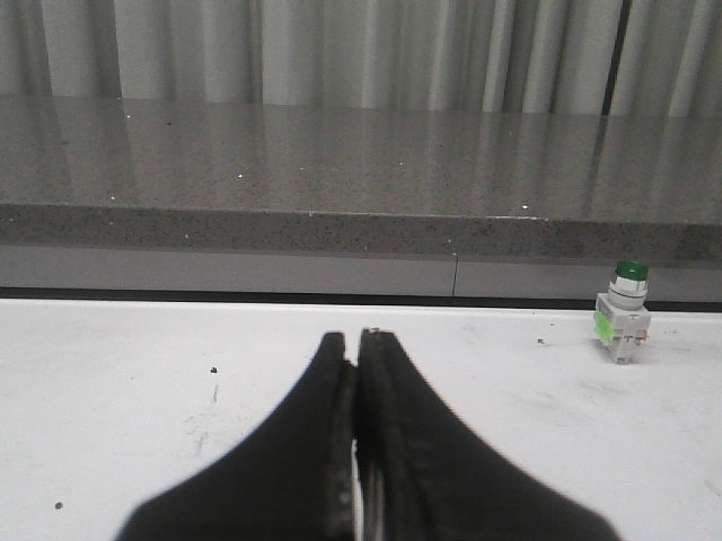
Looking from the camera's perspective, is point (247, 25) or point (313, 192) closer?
point (313, 192)

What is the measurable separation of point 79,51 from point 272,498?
1187mm

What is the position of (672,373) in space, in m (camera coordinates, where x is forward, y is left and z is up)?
(0.452, -0.252, -0.104)

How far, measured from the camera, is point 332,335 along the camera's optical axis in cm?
12.7

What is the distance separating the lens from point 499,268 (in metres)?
0.535

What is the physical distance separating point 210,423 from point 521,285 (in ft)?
1.042

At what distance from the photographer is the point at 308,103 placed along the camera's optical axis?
3.628ft

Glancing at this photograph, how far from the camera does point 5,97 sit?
3.418 feet

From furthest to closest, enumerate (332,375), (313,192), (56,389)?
(313,192) → (56,389) → (332,375)

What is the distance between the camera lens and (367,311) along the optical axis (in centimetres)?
53.5

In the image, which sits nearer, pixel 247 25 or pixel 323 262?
pixel 323 262

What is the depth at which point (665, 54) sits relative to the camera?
1.079 m

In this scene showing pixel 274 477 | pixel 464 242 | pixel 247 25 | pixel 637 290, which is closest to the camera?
pixel 274 477

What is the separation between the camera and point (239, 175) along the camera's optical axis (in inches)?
24.11

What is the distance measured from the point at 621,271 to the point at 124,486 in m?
0.387

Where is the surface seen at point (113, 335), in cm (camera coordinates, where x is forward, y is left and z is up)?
(48.2, 21.5, -7.8)

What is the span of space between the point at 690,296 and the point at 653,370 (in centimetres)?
13.3

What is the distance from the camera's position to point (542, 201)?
1.830 feet

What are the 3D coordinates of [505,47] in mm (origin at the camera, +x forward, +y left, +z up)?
(1047, -271, 372)

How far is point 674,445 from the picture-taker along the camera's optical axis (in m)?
0.375

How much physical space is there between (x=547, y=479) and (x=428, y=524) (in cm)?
32.6

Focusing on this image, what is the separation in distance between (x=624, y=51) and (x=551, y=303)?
0.734m

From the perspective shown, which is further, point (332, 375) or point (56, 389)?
point (56, 389)
